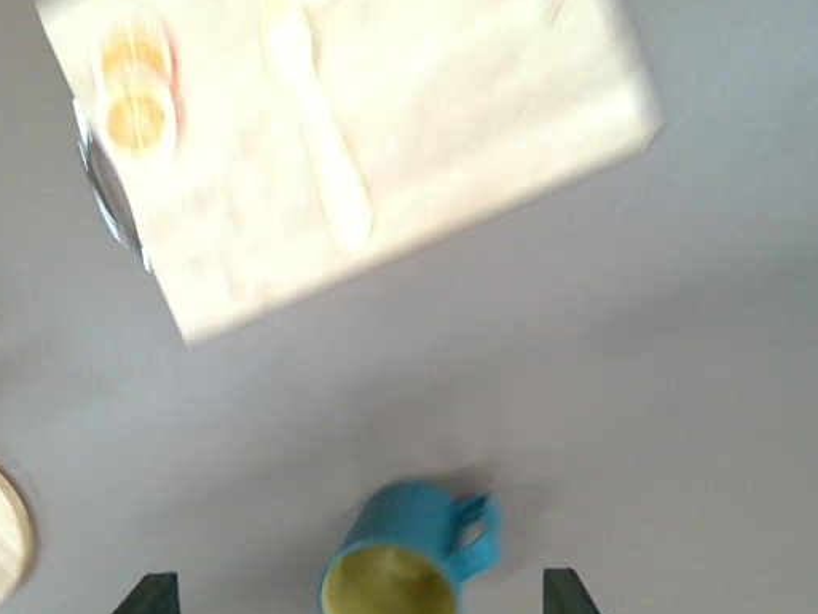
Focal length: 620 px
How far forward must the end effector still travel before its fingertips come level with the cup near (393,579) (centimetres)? Something like 23.0 cm.
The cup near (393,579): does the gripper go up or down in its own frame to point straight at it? The gripper should go down.
